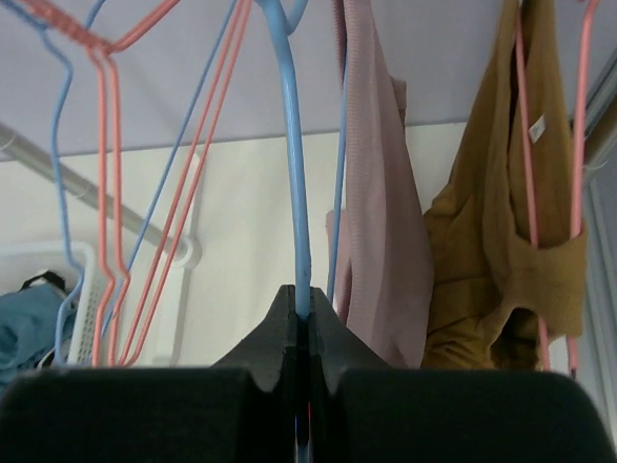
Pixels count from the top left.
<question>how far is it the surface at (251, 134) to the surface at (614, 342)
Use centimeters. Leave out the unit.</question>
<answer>62.3</answer>
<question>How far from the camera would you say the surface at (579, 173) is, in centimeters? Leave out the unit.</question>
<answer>20.8</answer>
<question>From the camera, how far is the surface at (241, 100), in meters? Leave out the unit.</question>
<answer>0.640</answer>
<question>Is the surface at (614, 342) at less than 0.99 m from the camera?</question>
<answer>Yep.</answer>
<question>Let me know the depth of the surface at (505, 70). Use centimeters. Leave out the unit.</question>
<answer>32.7</answer>
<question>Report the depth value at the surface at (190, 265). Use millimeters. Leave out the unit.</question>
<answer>661</answer>
